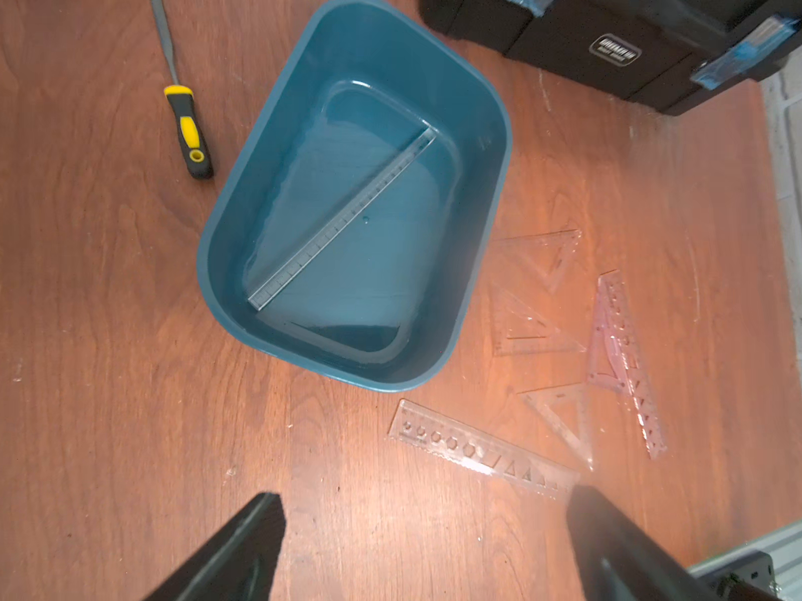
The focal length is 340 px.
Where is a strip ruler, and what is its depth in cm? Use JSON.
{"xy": [293, 266], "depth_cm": 25.9}
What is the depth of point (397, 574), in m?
0.271
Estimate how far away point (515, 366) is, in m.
0.331
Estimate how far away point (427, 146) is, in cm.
31.4
